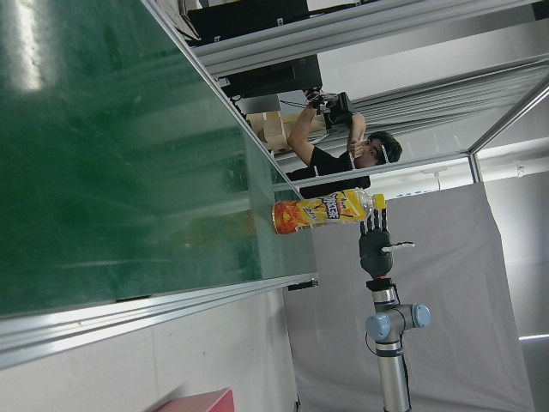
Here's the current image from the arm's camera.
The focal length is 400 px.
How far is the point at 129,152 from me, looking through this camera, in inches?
10.5 inches
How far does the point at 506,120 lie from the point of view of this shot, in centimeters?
124.4 centimeters
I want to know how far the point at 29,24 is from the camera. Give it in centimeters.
19.1 centimeters
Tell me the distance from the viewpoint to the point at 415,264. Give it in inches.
64.2 inches
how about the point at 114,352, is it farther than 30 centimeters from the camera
yes
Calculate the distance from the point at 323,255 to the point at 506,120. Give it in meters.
0.860 meters
